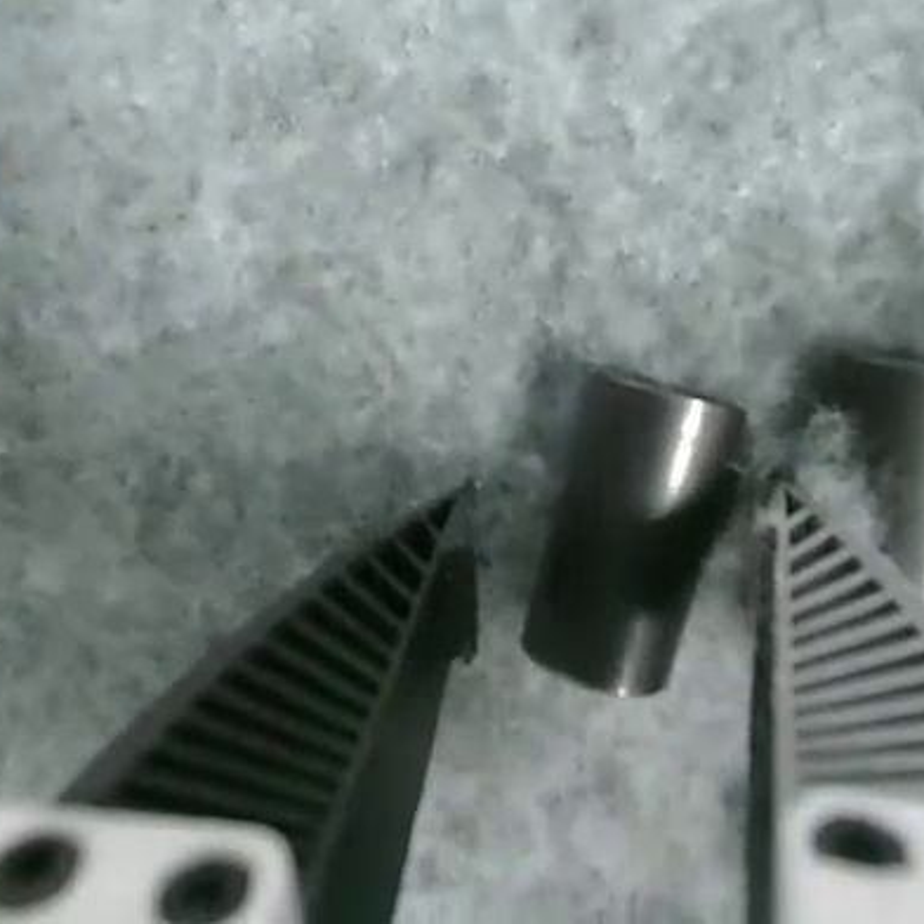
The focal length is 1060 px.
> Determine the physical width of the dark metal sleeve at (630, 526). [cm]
1.9 cm
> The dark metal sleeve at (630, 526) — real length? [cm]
3.6 cm
